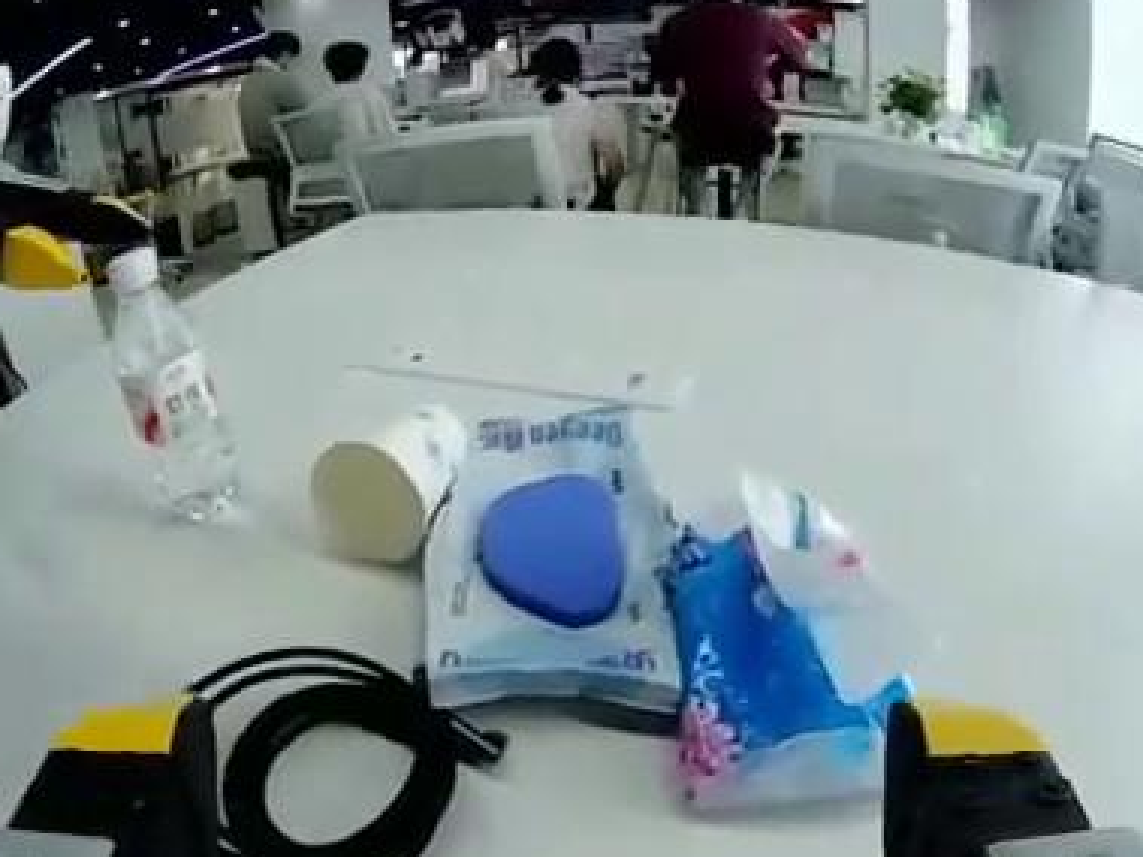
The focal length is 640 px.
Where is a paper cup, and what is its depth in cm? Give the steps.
Pixel: (378, 487)
Edge pixels: (329, 450), (437, 504)
Apparent span = sqrt((437 - 329)**2 + (504 - 450)**2) = 121 px
Real span ~ 6.5 cm
Depth = focal length * real span / apparent span = 640 * 6.5 / 121 = 34.4 cm
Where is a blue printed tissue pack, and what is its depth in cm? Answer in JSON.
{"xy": [794, 647], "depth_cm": 22.5}
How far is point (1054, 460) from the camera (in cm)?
36.8
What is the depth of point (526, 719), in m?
0.256
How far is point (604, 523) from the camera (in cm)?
34.4
